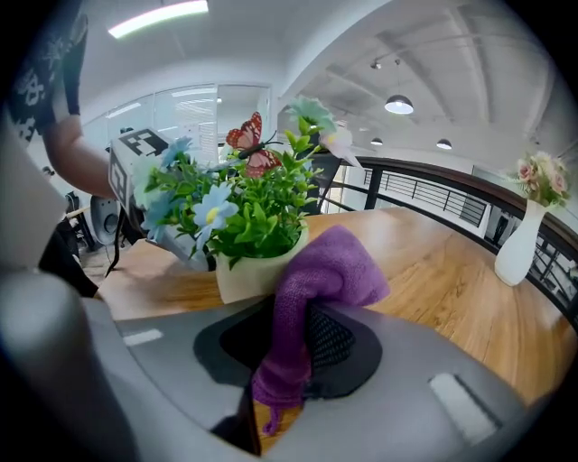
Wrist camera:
### Which one is deeper in the image, the spot at (296, 262) or the spot at (191, 119)?
1. the spot at (191, 119) 2. the spot at (296, 262)
1

### Which one is deeper in the image, the spot at (311, 219) or the spot at (180, 279)?
1. the spot at (180, 279) 2. the spot at (311, 219)
2

### Would the spot at (349, 292) be more than 0.2 m from the camera in this shot?
1. No 2. Yes
1

